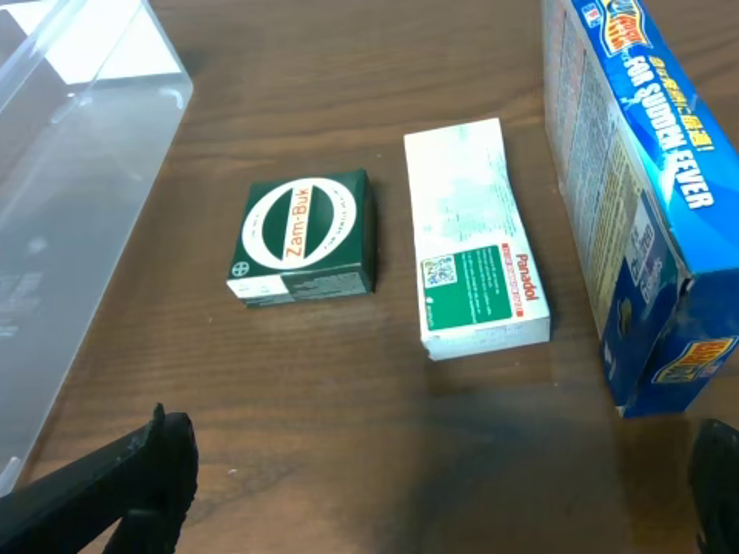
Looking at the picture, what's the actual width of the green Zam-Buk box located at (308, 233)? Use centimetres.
6.3cm

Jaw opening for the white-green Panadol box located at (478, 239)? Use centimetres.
4.8cm

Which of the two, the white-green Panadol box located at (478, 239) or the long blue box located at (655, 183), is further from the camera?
the white-green Panadol box

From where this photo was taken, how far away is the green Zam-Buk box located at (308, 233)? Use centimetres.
23.2cm

